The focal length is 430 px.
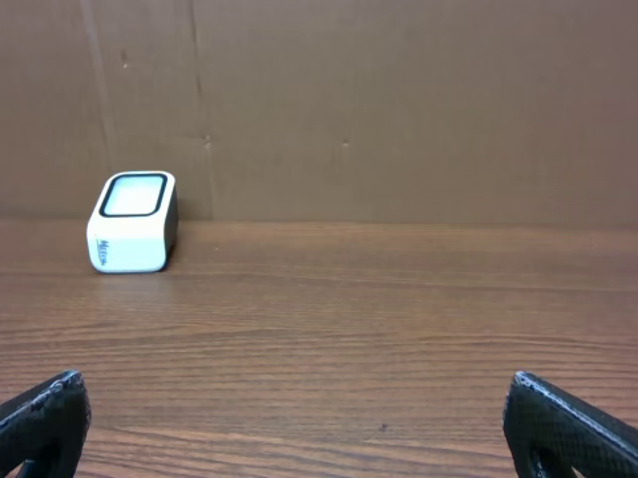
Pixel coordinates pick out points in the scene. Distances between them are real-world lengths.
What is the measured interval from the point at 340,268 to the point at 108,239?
268 mm

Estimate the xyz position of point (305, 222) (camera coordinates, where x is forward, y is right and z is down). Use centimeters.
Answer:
(63.5, -2.1, -2.4)

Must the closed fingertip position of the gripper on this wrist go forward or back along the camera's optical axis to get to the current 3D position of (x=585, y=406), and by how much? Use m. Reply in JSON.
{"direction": "back", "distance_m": 0.017}

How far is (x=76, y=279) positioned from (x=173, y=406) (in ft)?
0.82

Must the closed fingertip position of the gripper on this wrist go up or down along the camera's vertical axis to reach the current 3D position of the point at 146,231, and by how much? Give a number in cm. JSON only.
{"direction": "up", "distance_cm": 4.3}

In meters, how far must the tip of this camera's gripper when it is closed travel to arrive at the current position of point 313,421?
0.24

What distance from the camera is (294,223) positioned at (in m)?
0.63

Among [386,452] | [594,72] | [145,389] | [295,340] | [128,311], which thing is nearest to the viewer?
[386,452]

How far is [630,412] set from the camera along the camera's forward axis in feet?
1.07

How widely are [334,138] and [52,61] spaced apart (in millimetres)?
390

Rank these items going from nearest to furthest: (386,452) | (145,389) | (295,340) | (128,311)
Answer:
(386,452)
(145,389)
(295,340)
(128,311)

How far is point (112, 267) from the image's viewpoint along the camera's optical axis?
48.7 cm

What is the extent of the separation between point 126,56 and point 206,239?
26.0 cm

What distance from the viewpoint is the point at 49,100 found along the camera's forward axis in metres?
0.57

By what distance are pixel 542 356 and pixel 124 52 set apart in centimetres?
58.5

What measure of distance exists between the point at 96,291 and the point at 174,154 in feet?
0.75

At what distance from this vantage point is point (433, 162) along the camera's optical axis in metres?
0.59

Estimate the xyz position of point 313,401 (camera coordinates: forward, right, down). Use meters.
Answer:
(0.328, -0.005, 0.124)

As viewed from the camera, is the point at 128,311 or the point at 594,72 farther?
the point at 594,72

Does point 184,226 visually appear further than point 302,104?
Yes

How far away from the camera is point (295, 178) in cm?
60.8

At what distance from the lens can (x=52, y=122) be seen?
0.59 metres

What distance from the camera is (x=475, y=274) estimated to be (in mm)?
507

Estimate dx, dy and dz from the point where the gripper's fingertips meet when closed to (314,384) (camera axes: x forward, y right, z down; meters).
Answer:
(0.249, 0.002, 0.081)

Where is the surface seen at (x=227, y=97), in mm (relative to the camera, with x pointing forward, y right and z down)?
(563, -121, -187)

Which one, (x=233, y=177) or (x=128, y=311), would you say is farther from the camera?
(x=233, y=177)

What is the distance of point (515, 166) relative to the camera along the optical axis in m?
0.59
